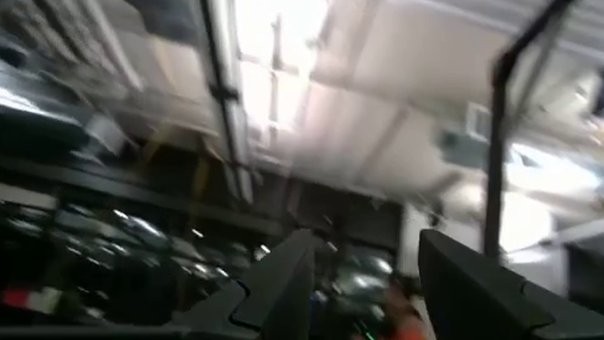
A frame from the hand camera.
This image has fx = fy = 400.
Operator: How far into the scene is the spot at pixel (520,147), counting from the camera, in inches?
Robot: 113.1 in
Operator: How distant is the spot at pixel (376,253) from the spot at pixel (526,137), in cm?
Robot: 211.5 cm
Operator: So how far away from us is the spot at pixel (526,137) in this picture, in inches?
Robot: 113.2 in
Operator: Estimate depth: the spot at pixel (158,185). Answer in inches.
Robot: 180.5 in
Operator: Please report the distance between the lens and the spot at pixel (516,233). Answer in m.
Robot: 3.642 m
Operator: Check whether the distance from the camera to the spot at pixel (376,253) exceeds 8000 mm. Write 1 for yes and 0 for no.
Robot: 0
